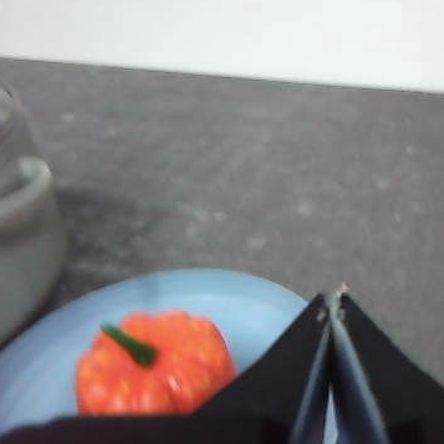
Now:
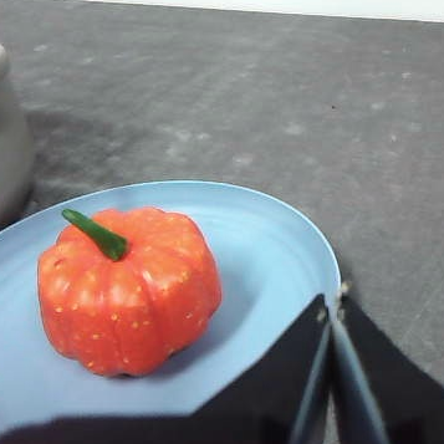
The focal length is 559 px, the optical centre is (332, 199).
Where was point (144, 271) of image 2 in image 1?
[171, 380]
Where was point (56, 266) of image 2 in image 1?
[93, 373]
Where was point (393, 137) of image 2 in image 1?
[398, 218]
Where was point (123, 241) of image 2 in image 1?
[153, 350]
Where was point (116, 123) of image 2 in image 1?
[139, 201]
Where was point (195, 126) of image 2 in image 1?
[213, 204]
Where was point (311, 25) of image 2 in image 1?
[321, 94]
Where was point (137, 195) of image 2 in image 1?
[160, 285]
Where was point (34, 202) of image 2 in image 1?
[65, 285]
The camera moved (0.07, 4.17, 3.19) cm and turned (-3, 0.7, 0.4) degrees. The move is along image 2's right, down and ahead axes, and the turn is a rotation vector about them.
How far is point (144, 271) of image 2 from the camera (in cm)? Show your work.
In image 1: (171, 380)
Lens distortion: small
Corrected for the turn = (171, 380) rotated by (3, -0.7, -0.4) degrees = (167, 350)
Shift in y = 350 - 271 = 79 px
Pixels from centre = 350 - 199 = 151 px
Depth = (focal length · move down - pixels from centre · move ahead) / shift = (559 · 4.17 - 151 · 3.19) / 79 = (2331.03 - 481.69) / 79 = 1849.34 / 79 = 23.4 cm
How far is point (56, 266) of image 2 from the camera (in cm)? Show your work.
In image 1: (93, 373)
Lens distortion: small
Corrected for the turn = (93, 373) rotated by (3, -0.7, -0.4) degrees = (90, 344)
Shift in y = 344 - 266 = 78 px
Pixels from centre = 344 - 199 = 145 px
Depth = (focal length · move down - pixels from centre · move ahead) / shift = (559 · 4.17 - 145 · 3.19) / 78 = (2331.03 - 462.55) / 78 = 1868.48 / 78 = 24.0 cm
